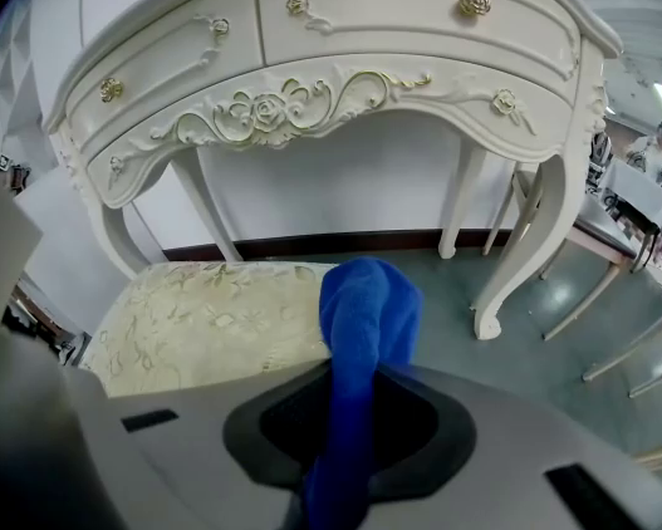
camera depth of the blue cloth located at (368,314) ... 10.0 centimetres
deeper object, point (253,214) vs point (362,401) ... point (253,214)
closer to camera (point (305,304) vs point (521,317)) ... point (305,304)
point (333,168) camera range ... 59.6 centimetres
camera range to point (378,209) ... 68.4 centimetres
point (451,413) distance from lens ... 4.5 centimetres
